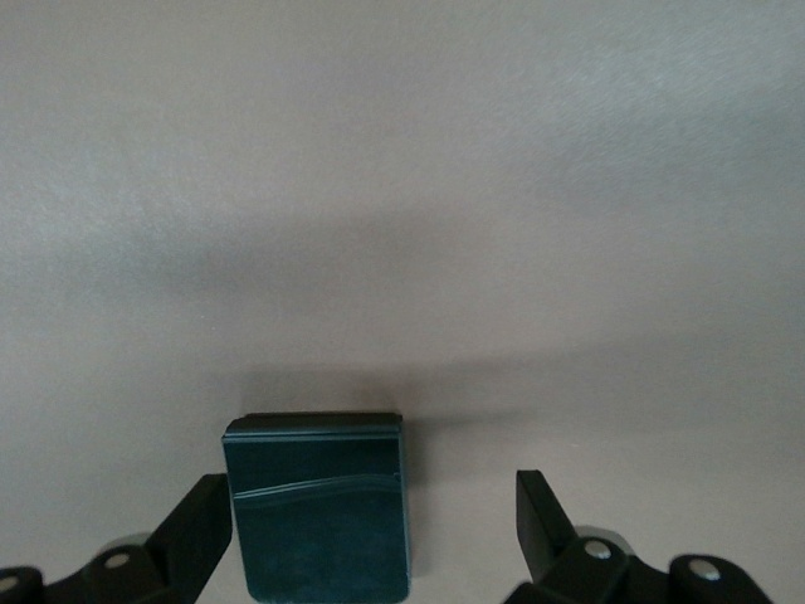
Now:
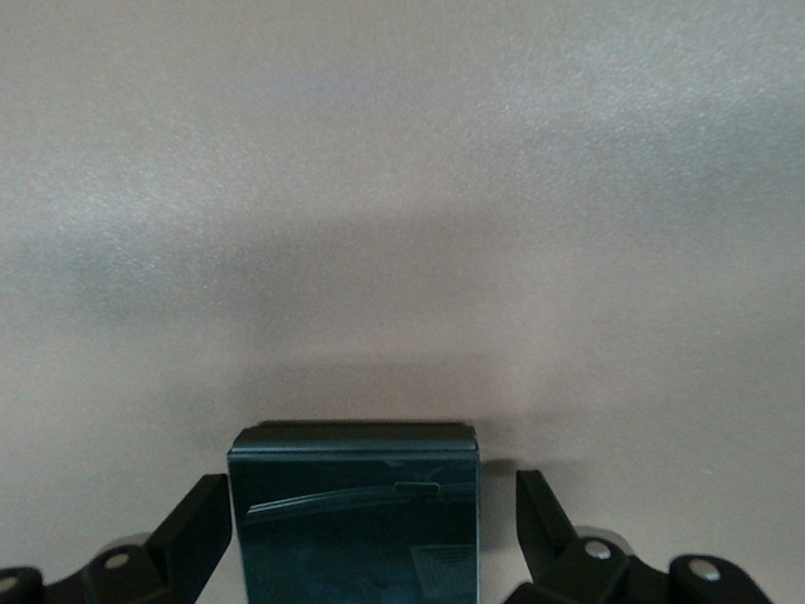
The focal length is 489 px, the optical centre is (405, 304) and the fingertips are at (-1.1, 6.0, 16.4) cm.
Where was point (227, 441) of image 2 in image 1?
[220, 430]
